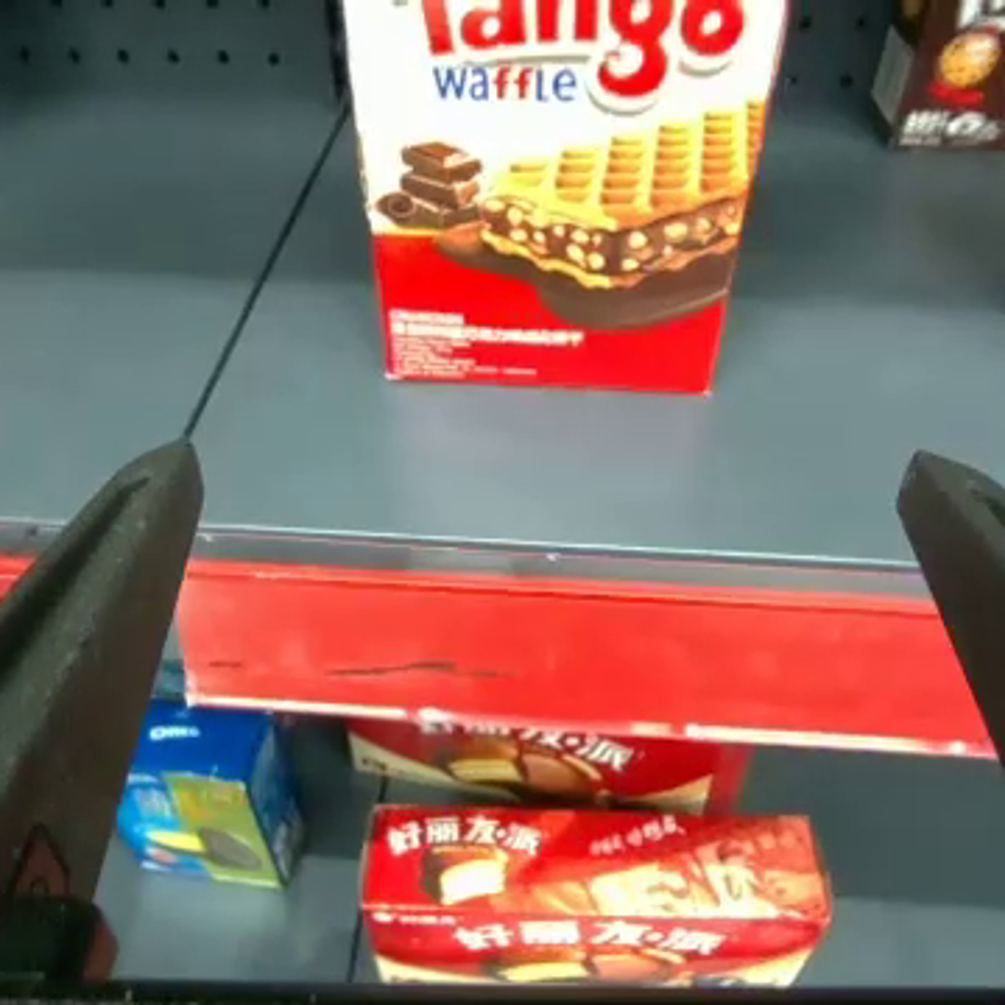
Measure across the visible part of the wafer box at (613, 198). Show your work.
Real size ≈ 9.6 cm
Opposite edges: (367, 198), (752, 198)
Size in pixels = 752 − 367 = 385 px
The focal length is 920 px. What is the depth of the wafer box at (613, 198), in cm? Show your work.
Distance from the camera = focal length × real size / size in pixels = 920 × 9.6 / 385 = 22.9 cm
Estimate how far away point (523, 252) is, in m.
0.240
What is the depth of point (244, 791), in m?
0.506
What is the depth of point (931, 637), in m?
0.214
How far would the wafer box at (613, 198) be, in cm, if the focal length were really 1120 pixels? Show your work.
Distance from the camera = focal length × real size / size in pixels = 1120 × 9.6 / 385 = 27.9 cm
